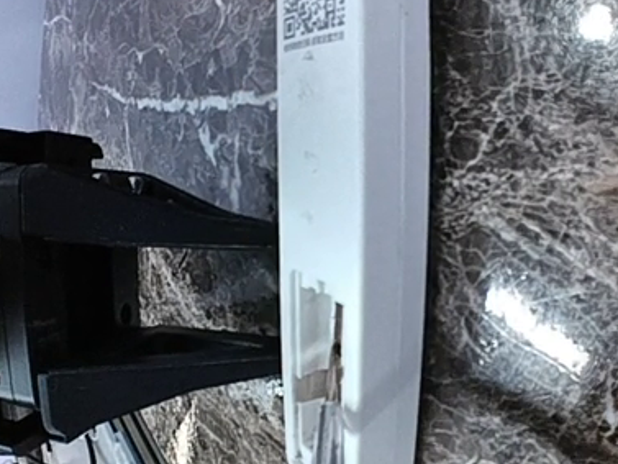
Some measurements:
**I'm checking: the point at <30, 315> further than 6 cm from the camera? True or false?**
true

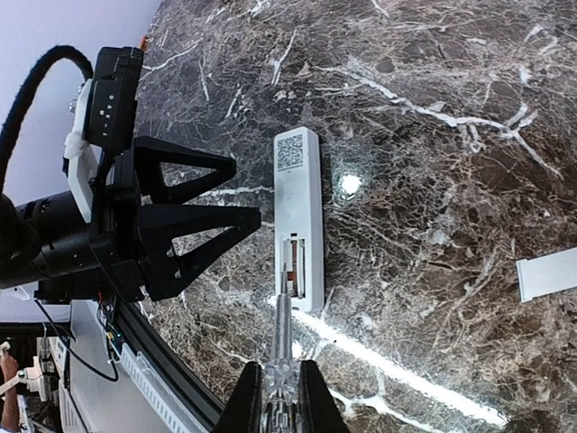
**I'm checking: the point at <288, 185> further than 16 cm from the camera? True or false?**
true

